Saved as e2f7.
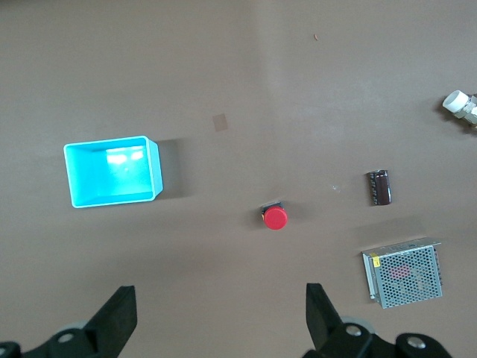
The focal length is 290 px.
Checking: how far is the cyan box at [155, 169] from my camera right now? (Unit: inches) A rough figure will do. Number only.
20
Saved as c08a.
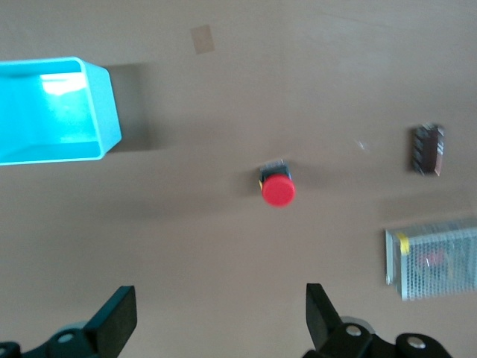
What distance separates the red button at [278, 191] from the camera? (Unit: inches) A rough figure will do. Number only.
13
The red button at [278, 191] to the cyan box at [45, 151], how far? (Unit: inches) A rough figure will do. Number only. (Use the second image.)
12
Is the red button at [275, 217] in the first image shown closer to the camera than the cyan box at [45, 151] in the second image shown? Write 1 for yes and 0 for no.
0
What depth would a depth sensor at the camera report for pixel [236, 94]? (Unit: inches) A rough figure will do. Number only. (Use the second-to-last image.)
21
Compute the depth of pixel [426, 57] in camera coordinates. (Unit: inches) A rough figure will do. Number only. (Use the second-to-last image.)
20
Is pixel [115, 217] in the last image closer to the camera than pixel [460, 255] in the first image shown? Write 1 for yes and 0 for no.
1
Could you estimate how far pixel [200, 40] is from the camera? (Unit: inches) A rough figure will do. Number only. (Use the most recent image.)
14
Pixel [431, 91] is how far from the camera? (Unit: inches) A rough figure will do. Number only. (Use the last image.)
14
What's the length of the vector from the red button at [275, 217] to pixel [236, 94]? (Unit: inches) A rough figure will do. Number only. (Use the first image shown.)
9
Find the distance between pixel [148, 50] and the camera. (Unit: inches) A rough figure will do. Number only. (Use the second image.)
14
